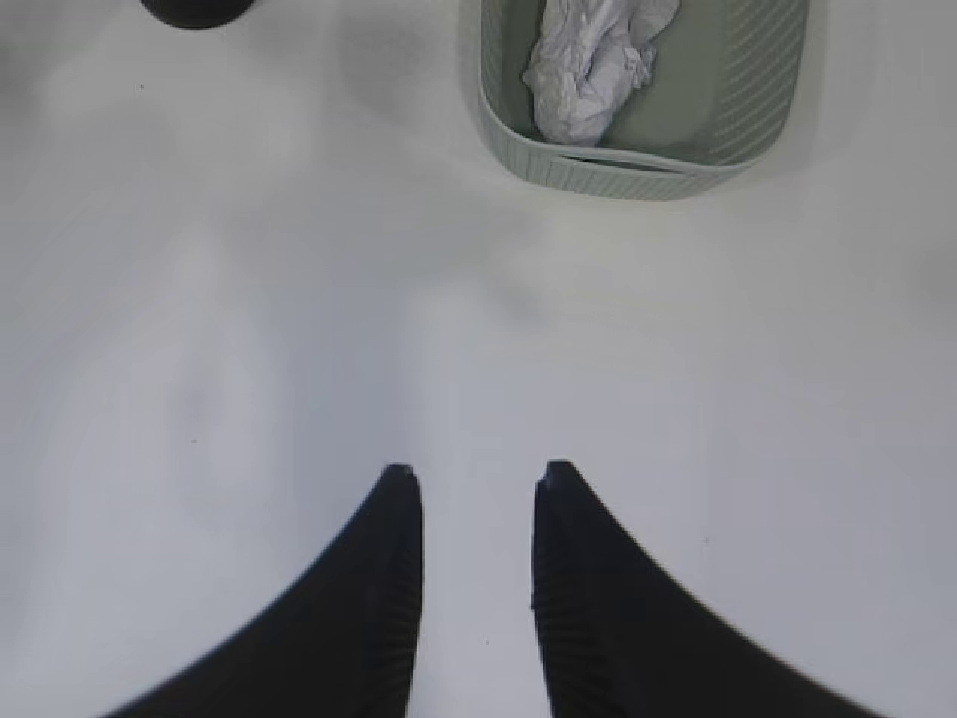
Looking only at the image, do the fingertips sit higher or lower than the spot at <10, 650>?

higher

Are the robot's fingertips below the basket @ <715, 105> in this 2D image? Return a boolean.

true

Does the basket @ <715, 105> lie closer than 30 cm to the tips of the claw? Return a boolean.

false

